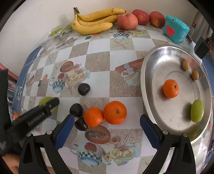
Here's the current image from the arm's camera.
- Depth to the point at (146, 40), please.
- I'd estimate 19.2 cm.
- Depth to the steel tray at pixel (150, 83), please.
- I'd estimate 14.7 cm.
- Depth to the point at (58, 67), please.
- I'd estimate 22.8 cm.
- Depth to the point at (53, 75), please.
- I'd estimate 22.3 cm.
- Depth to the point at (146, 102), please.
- I'd estimate 11.6 cm.
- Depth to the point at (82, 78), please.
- I'd estimate 19.2 cm.
